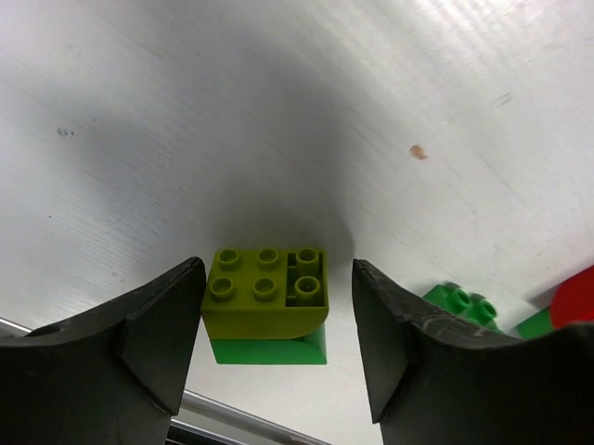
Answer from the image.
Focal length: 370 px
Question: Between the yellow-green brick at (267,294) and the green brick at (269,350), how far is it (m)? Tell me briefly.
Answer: The green brick at (269,350) and the yellow-green brick at (267,294) are 0.032 m apart.

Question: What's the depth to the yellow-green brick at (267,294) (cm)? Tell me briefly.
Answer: The camera sees the yellow-green brick at (267,294) at a depth of 12.8 cm.

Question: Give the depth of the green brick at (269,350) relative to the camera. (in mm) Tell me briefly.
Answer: The estimated depth of the green brick at (269,350) from the camera is 147 mm.

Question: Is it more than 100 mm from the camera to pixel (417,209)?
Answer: Yes.

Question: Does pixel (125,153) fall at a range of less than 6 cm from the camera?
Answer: No.

